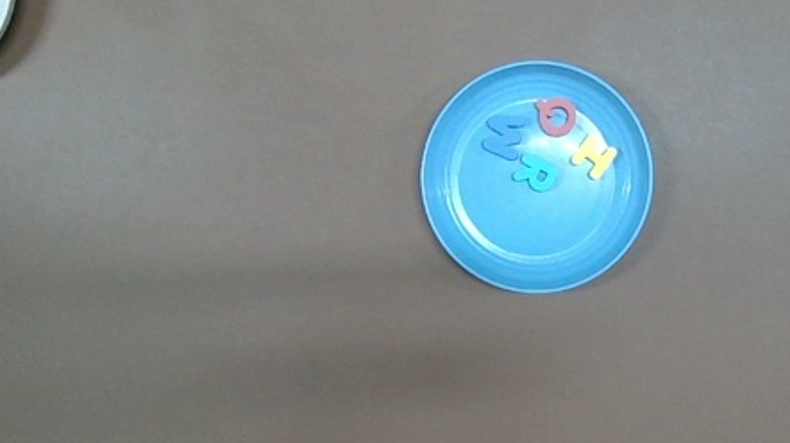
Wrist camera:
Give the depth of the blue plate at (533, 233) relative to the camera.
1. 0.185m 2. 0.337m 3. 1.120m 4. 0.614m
4
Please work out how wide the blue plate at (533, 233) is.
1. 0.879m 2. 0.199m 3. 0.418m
2
